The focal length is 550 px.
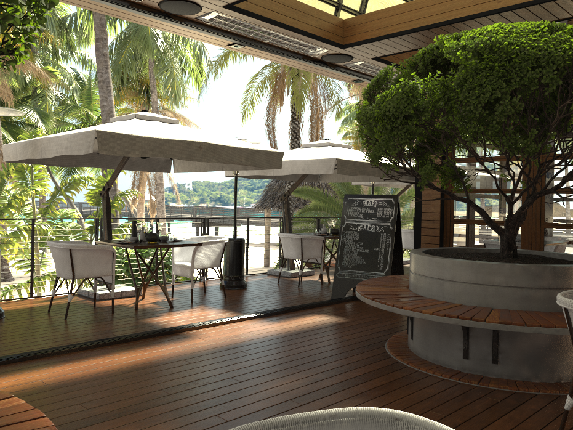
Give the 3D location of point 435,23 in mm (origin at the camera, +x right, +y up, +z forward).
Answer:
(1427, 1836, 5169)

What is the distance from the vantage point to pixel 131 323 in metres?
5.55

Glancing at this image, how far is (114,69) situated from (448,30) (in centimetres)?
2117

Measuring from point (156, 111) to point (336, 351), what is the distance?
76.6ft

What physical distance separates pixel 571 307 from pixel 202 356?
2.77 meters

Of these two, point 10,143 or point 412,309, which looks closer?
point 412,309

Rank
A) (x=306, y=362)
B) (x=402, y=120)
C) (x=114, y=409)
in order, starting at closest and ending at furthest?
1. (x=114, y=409)
2. (x=402, y=120)
3. (x=306, y=362)

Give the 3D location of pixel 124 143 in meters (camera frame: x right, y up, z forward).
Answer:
(-1.51, 0.66, 5.09)

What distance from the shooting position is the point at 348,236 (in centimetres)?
729

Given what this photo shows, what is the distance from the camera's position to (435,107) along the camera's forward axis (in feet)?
11.8

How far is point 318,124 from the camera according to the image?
15881 millimetres

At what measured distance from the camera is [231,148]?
19.7 feet

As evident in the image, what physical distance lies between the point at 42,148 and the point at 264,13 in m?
2.72

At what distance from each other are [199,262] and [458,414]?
413cm

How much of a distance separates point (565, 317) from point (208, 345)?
291 cm

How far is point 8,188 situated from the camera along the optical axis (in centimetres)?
1307

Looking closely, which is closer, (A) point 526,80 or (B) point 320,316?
(A) point 526,80

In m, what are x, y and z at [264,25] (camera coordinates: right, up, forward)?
(-0.22, 1.85, 5.28)

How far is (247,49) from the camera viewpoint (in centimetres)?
614

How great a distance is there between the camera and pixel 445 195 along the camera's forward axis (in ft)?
26.7

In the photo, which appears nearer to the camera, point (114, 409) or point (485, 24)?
point (114, 409)

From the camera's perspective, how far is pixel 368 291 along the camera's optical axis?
463cm

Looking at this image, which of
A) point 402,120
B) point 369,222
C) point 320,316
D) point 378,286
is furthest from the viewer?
point 369,222
